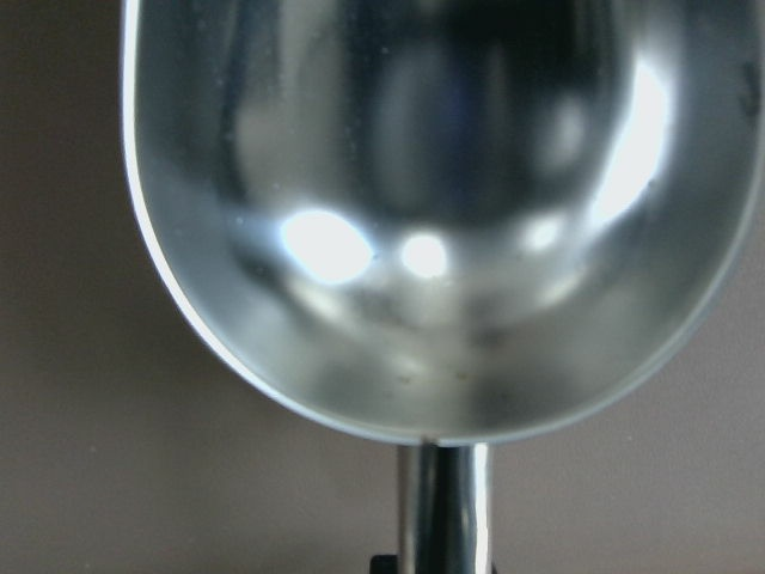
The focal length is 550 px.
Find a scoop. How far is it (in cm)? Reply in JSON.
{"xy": [445, 220], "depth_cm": 12.8}
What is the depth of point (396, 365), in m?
0.12
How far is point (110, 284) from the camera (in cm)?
13.0
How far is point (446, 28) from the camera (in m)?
0.11
